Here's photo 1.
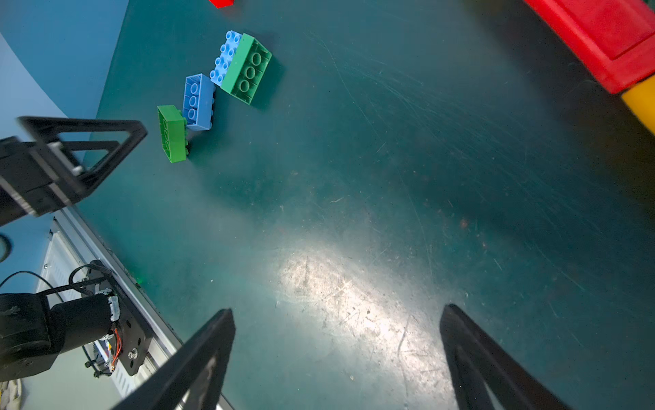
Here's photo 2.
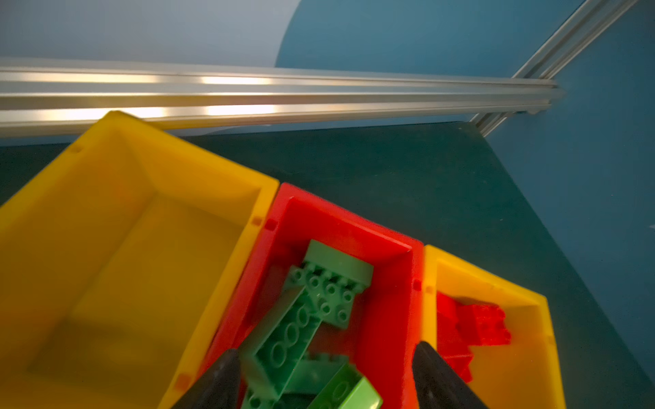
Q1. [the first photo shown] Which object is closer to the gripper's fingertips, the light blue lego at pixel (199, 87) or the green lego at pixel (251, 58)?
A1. the green lego

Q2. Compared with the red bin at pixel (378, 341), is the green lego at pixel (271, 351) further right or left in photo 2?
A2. left

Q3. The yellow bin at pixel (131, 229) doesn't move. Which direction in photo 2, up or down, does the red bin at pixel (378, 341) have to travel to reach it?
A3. up

